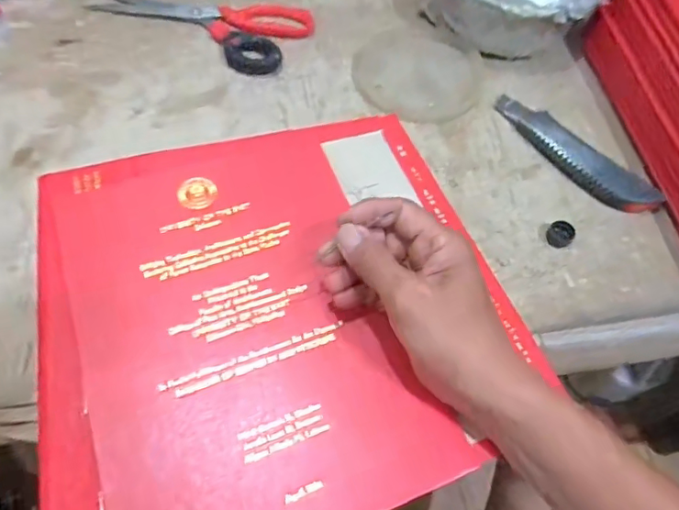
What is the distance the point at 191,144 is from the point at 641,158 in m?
0.39

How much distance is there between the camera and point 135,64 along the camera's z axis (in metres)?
0.49

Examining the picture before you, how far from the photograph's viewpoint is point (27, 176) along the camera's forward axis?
1.381 feet

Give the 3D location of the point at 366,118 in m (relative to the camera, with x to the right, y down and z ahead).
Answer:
(0.024, -0.123, 0.468)

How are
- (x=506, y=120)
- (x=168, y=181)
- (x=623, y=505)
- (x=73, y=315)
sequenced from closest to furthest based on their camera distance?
(x=623, y=505)
(x=73, y=315)
(x=168, y=181)
(x=506, y=120)

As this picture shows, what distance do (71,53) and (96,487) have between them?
0.40 metres

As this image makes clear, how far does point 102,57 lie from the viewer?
493 mm

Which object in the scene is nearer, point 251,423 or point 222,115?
point 251,423

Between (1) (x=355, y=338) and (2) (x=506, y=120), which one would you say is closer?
(1) (x=355, y=338)

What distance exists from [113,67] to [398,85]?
27.0cm

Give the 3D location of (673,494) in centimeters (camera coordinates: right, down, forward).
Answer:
(18.4, 13.2, 28.5)

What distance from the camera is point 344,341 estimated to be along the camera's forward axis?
0.36m

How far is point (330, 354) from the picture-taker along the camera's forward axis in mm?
350

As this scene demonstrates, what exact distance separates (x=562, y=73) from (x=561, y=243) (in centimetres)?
19.8

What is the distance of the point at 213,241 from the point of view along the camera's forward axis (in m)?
0.39

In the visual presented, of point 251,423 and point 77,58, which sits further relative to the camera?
point 77,58

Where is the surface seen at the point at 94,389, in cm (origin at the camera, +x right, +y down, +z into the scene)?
(-15.6, 8.5, 32.8)

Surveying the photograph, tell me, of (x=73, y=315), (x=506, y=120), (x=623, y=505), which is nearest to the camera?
(x=623, y=505)

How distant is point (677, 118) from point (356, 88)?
268 mm

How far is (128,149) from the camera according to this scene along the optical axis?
43.7 centimetres

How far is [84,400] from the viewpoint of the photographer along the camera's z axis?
0.33m

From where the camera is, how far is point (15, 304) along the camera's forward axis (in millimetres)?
370

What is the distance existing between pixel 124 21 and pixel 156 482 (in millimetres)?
438
